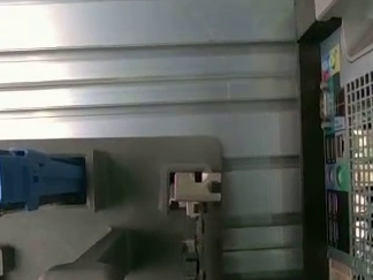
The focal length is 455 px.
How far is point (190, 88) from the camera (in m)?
0.311
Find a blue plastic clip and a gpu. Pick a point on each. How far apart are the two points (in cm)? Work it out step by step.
Blue plastic clip: at (33, 180), depth ≈ 17.8 cm
Gpu: at (191, 278), depth ≈ 23.7 cm
Offset across the image ≈ 7.9 cm
Depth offset = 23.7 − 17.8 = 5.9 cm
Distance = √(offset across the image² + depth offset²) = √(7.9² + 5.9²) = 9.9 cm
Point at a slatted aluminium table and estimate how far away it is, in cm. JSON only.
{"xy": [56, 24], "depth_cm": 30.7}
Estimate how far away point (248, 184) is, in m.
0.315
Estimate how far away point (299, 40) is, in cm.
29.2
